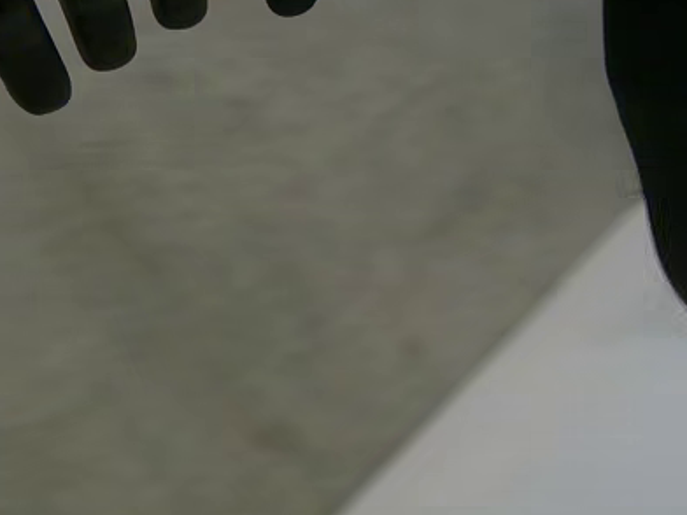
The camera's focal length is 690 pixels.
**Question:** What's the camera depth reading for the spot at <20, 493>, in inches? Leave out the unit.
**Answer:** 22.1

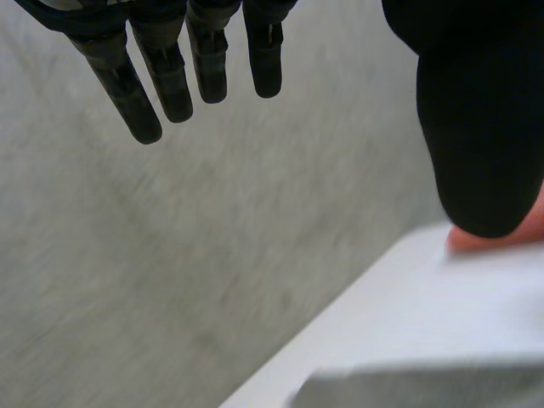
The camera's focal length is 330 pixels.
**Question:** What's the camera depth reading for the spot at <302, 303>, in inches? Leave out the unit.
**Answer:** 28.7

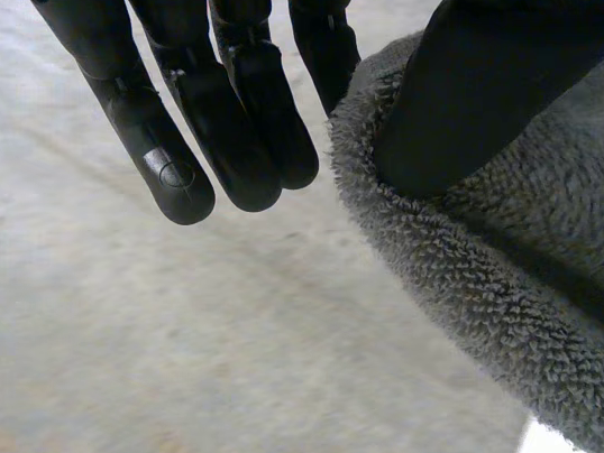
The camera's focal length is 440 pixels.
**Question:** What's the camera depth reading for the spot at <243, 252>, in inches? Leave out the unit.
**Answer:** 25.7

